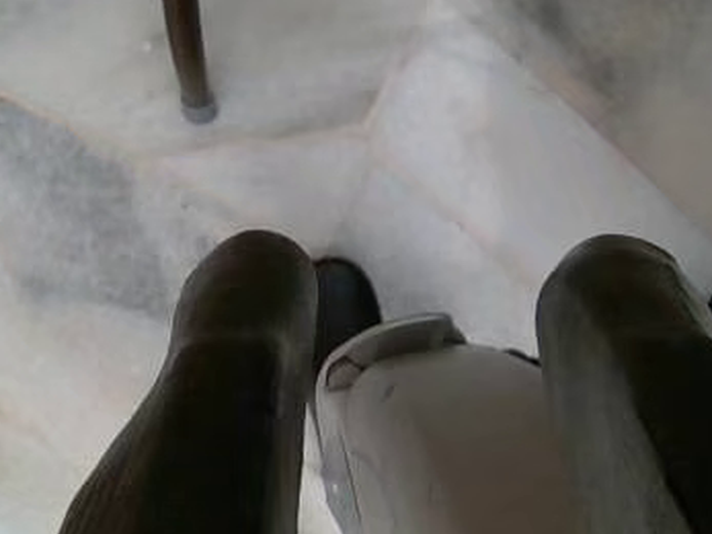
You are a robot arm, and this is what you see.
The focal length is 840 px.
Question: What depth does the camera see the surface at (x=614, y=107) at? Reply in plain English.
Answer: Measured from the camera, the surface at (x=614, y=107) is 65.1cm away.

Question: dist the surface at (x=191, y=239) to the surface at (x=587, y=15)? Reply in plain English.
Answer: Measured point to point, the surface at (x=191, y=239) and the surface at (x=587, y=15) are 35.1cm apart.

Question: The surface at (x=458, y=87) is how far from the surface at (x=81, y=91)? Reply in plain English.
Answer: The distance separating the surface at (x=81, y=91) and the surface at (x=458, y=87) is roughly 28.4cm.

